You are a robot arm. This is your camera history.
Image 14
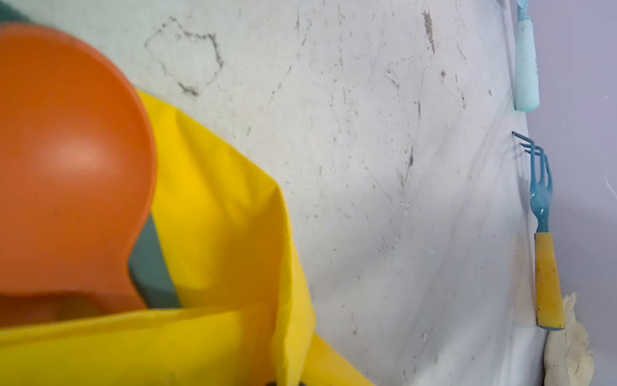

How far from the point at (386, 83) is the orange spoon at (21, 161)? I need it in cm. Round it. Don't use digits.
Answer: eighteen centimetres
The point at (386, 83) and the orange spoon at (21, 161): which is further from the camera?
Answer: the point at (386, 83)
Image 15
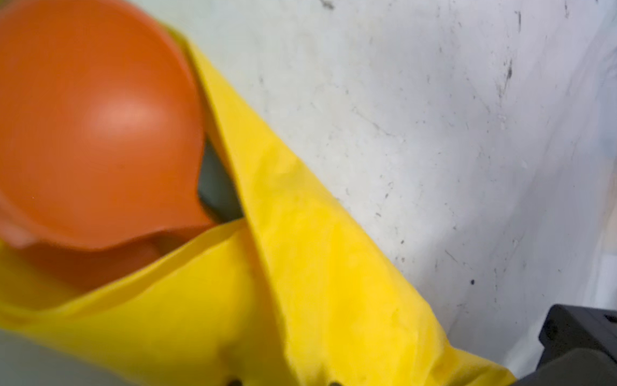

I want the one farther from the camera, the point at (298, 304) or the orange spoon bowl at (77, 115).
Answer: the point at (298, 304)
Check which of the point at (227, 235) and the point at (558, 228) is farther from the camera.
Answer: the point at (558, 228)
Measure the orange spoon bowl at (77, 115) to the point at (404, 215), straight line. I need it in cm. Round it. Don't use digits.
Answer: twelve centimetres
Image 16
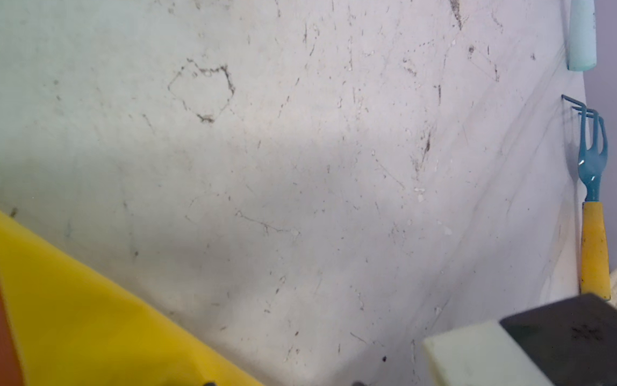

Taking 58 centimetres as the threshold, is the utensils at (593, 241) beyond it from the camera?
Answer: no
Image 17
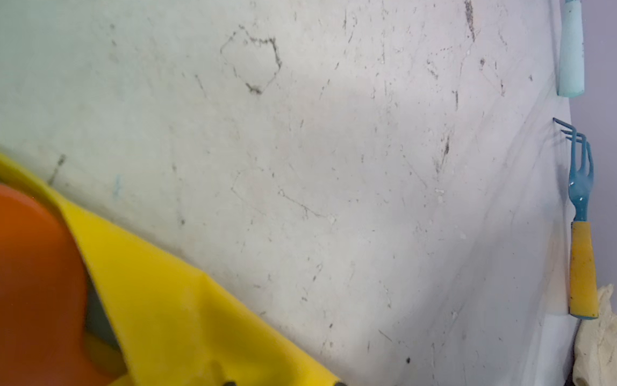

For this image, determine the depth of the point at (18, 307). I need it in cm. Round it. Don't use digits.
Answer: seven centimetres
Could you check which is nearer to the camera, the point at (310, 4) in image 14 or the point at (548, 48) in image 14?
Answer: the point at (310, 4) in image 14
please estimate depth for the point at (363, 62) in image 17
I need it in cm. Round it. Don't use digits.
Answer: seventeen centimetres
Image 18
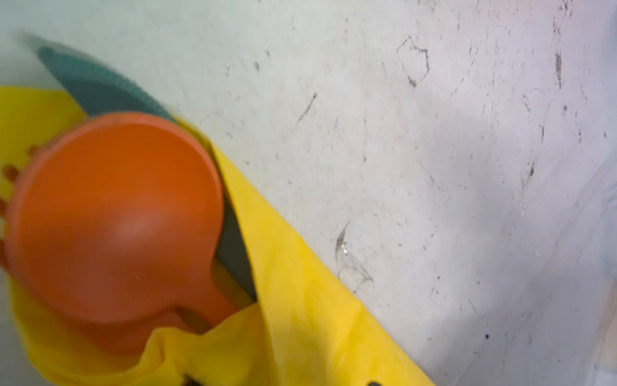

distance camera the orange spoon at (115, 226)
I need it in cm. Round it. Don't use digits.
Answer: seven centimetres
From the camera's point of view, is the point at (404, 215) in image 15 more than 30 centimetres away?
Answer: no
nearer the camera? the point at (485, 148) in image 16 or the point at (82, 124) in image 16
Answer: the point at (82, 124) in image 16
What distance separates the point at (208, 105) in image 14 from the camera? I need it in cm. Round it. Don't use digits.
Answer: eleven centimetres
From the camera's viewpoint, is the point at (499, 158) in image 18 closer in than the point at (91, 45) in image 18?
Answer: no
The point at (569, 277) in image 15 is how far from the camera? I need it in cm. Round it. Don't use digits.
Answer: twenty-eight centimetres
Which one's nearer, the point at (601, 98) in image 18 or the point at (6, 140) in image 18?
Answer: the point at (6, 140) in image 18
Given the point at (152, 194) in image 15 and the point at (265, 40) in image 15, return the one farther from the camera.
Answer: the point at (265, 40) in image 15
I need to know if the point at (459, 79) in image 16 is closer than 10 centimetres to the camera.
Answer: no
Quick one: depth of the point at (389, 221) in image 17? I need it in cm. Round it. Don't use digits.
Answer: seventeen centimetres
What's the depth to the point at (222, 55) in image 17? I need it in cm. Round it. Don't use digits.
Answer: eleven centimetres
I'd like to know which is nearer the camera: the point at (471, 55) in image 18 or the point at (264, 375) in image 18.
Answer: the point at (264, 375) in image 18
